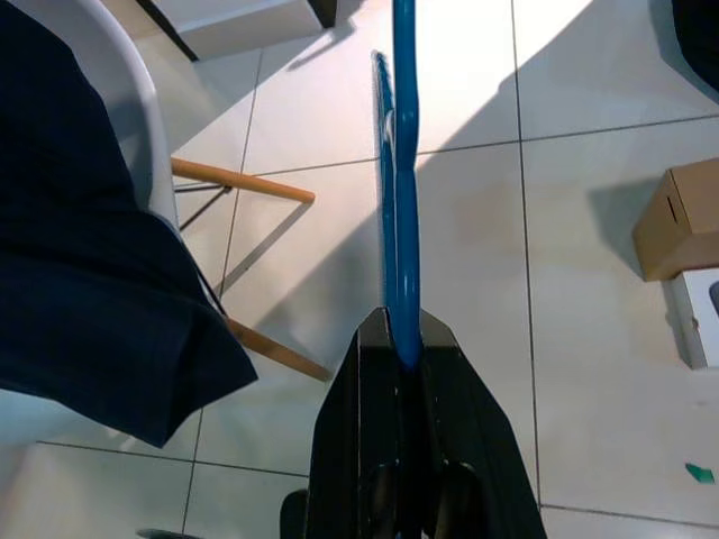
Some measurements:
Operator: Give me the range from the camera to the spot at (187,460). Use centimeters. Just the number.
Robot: 83.9
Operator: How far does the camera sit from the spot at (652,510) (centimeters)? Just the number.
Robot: 54.7
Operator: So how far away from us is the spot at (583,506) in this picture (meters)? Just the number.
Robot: 0.571
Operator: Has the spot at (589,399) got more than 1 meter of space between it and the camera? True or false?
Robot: False.
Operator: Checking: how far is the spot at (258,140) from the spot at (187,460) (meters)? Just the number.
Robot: 0.675
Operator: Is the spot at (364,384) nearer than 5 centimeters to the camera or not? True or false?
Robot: False.
